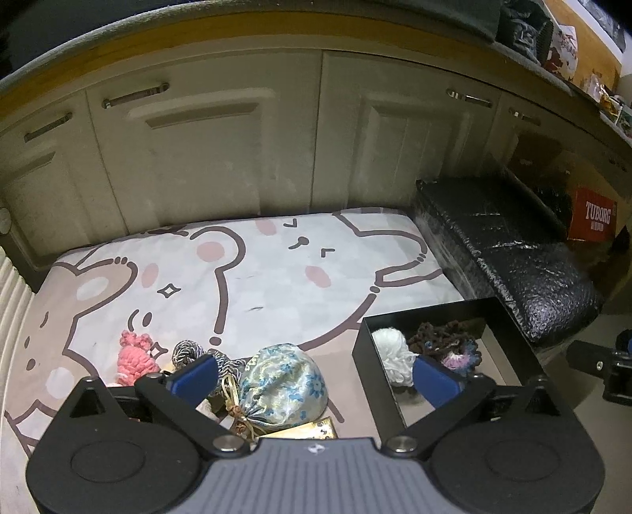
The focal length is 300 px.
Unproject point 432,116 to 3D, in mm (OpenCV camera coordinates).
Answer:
(201, -299, 418)

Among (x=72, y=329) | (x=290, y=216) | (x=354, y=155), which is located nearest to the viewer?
(x=72, y=329)

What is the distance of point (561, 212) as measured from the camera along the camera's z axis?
49.0 centimetres

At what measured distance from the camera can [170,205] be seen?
0.454m

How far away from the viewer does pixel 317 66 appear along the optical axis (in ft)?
1.080

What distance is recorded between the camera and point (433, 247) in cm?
48.4

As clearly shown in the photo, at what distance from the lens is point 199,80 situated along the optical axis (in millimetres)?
308

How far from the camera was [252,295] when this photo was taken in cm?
39.5

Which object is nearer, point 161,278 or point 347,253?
point 161,278

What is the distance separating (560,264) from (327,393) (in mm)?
432

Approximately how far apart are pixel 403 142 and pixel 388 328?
1.109 ft

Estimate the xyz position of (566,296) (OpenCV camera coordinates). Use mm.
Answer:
(383, 11, 331)

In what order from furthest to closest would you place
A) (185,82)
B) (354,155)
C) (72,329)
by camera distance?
(354,155) > (72,329) > (185,82)

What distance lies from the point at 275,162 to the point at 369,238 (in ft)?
0.664

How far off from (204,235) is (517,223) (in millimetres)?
545

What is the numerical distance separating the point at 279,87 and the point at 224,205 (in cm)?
22.3

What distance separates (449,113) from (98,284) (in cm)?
66.4

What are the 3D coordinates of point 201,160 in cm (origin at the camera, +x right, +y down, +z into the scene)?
(-17.9, -20.3, 40.8)

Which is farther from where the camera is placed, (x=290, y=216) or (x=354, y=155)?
(x=290, y=216)

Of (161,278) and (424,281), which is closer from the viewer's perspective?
(161,278)

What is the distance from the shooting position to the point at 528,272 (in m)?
0.355

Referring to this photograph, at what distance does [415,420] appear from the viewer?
11.51 inches

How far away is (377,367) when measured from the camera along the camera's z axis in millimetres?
272
